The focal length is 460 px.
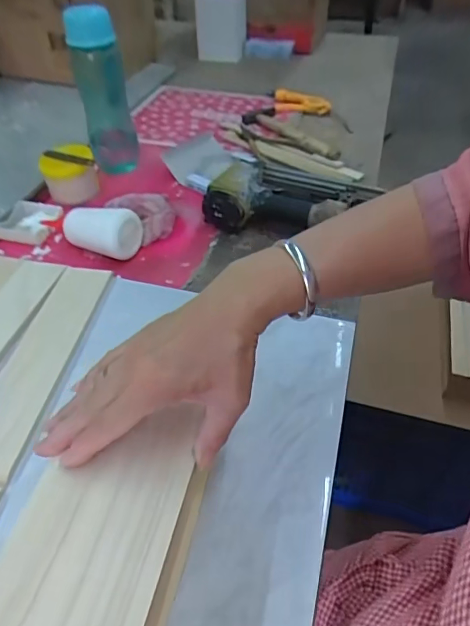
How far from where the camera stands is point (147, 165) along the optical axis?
2.660ft

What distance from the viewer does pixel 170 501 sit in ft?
1.041

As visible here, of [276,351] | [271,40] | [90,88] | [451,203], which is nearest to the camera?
[451,203]

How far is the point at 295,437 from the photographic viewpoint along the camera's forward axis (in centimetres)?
41.5

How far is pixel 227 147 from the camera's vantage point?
2.790 ft

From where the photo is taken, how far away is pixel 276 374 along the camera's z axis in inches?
18.42

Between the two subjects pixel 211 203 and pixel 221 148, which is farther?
pixel 221 148

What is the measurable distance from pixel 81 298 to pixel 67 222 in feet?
0.408

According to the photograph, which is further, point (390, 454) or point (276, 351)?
point (390, 454)

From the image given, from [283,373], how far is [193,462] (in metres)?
0.165

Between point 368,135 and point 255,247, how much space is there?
0.479 metres

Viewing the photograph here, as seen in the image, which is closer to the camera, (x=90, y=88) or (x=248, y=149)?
(x=90, y=88)

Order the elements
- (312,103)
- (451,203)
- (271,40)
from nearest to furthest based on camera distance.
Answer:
(451,203) → (312,103) → (271,40)

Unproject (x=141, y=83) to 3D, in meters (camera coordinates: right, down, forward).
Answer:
(-0.222, -0.547, 1.118)

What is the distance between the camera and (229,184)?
63.7 centimetres

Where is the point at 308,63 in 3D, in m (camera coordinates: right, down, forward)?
(0.195, -0.665, 1.238)

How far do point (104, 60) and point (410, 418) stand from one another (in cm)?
74.0

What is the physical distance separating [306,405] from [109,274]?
0.955 ft

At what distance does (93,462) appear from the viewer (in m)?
0.316

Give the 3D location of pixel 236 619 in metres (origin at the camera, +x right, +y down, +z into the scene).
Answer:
(0.001, 0.209, 0.313)

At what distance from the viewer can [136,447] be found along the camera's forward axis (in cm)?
32.3

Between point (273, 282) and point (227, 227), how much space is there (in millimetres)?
350

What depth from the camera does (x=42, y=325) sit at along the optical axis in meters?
0.516
